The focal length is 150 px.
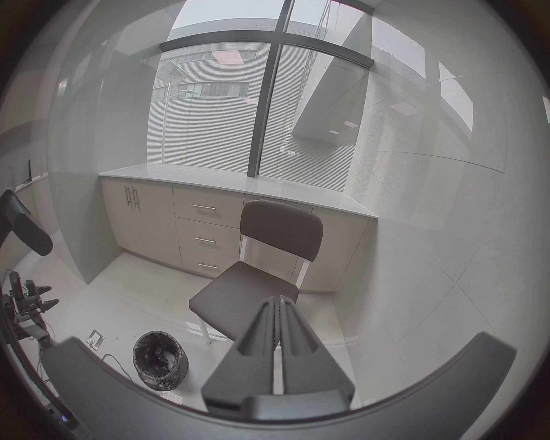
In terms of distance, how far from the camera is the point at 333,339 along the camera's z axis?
81.4 centimetres

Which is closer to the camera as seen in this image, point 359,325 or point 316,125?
point 359,325

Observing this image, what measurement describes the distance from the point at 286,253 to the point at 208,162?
40.32 inches

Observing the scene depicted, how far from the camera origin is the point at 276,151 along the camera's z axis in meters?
1.146

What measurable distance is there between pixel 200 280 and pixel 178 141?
1255 mm

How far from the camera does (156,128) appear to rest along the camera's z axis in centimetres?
107.2

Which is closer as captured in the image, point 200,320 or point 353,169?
point 200,320

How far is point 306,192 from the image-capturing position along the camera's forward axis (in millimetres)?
971

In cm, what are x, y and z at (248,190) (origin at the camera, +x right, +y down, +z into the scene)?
(-14.3, -16.4, 78.5)

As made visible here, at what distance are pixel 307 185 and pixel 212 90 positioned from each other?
3.797 feet

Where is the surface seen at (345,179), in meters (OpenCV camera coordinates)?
(0.636, -0.370, 1.239)

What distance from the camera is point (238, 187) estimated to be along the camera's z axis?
791 millimetres

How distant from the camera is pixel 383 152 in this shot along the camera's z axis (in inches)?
30.07

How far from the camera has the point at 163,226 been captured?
874 millimetres

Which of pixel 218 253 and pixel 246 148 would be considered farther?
pixel 246 148

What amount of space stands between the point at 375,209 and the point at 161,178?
4.362 feet

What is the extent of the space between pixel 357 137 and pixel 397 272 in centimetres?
110.9

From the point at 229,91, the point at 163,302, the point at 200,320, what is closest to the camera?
the point at 200,320

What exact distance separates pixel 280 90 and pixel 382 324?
65.93 inches

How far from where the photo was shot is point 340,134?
108.2cm

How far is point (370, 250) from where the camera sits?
81.3 centimetres

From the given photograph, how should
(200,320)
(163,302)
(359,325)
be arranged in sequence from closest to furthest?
1. (200,320)
2. (359,325)
3. (163,302)

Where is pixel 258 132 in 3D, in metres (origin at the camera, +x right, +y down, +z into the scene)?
(-0.125, -0.659, 1.016)
